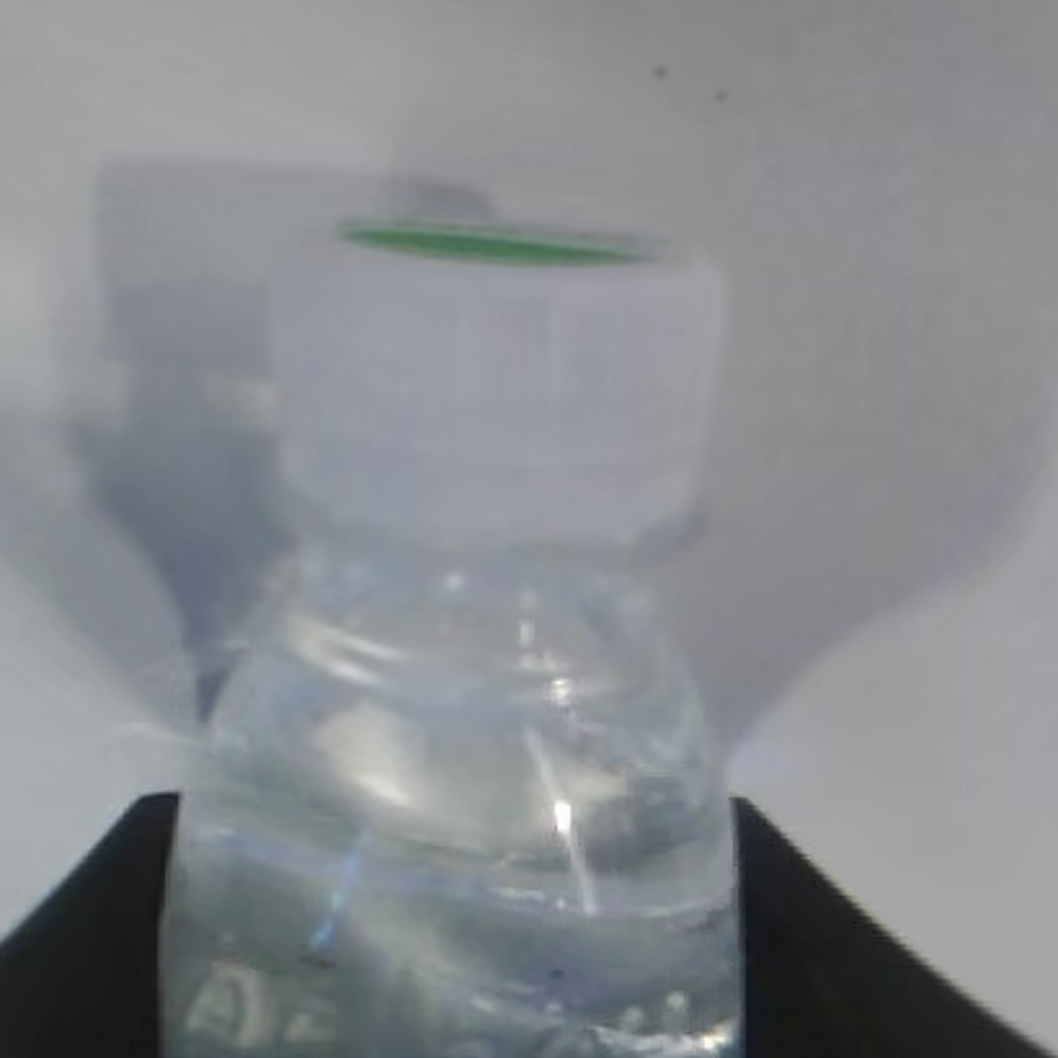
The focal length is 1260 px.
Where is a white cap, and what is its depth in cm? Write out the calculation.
Location: (496, 390)
Endpoints: (278, 376), (705, 403)
Size in pixels = sqrt((705 - 278)**2 + (403 - 376)**2) = 428 px
Actual size ~ 4.2 cm
Depth = focal length * actual size / size in pixels = 1260 * 4.2 / 428 = 12.4 cm
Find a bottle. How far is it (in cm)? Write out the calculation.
Location: (465, 682)
Endpoints: (212, 721), (700, 721)
Size in pixels = 700 - 212 = 488 px
Actual size ~ 5.1 cm
Depth = focal length * actual size / size in pixels = 1260 * 5.1 / 488 = 13.2 cm
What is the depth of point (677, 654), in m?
0.132
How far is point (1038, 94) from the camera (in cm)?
11.1
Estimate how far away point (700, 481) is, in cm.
12.6
